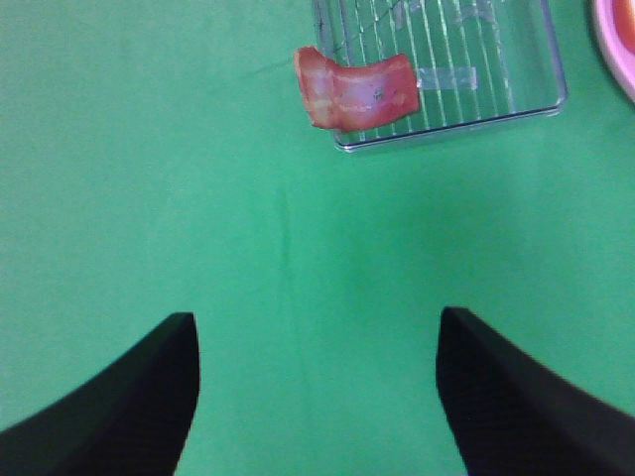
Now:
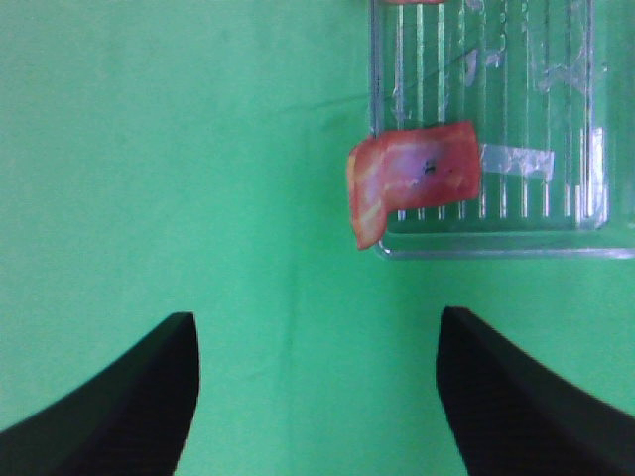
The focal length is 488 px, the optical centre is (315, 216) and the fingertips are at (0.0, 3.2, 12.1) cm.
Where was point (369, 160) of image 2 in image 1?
[314, 65]
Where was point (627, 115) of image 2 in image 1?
[528, 32]
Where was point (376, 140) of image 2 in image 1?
[321, 56]
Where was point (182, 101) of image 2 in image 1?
[179, 77]
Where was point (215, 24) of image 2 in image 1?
[200, 17]
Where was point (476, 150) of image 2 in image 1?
[412, 74]
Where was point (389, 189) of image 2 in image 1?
[346, 112]
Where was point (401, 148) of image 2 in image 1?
[352, 81]
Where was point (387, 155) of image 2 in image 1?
[338, 81]
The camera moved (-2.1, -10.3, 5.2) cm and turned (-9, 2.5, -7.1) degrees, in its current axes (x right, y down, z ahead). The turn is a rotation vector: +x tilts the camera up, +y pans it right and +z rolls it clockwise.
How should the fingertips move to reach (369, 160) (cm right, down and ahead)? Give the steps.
Match in image 1: (314, 65)
Lens distortion: small
With the camera's turn undone = (314, 65) rotated by (9, -2.5, 7.1) degrees = (317, -24)
Parallax in y = -24 - 160 = -184 px
Pixels from centre = -24 - 216 = -240 px
Depth = (focal length × move down - pixels from centre × move ahead) / parallax = (488 × (-10.3) - (-240) × 5.2) / (-184) = (-5026.4 - (-1248)) / (-184) = -3778.4 / (-184) = 20.5 cm
Right of the camera = (x - centre x) × depth / focal length = (369 - 315) × 20.5 / 488 = 2.3 cm
Down from the camera = (y - centre y) × depth / focal length = (160 - 216) × 20.5 / 488 = -2.4 cm
From the fingertips = (right, down, depth) - fingertips = (2.3, -2.4, 20.5) - (0.0, 3.2, 12.1) = (2.3, -5.6, 8.4) cm
Between the fingers? no
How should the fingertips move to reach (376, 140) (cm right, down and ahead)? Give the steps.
Match in image 1: (321, 56)
Lens distortion: small
With the camera's turn undone = (321, 56) rotated by (9, -2.5, 7.1) degrees = (325, -33)
Parallax in y = -33 - 140 = -173 px
Pixels from centre = -33 - 216 = -249 px
Depth = (focal length × move down - pixels from centre × move ahead) / parallax = (488 × (-10.3) - (-249) × 5.2) / (-173) = (-5026.4 - (-1294.8)) / (-173) = -3731.6 / (-173) = 21.6 cm
Right of the camera = (x - centre x) × depth / focal length = (376 - 315) × 21.6 / 488 = 2.7 cm
Down from the camera = (y - centre y) × depth / focal length = (140 - 216) × 21.6 / 488 = -3.4 cm
From the fingertips = (right, down, depth) - fingertips = (2.7, -3.4, 21.6) - (0.0, 3.2, 12.1) = (2.7, -6.6, 9.5) cm
Between the fingers? no
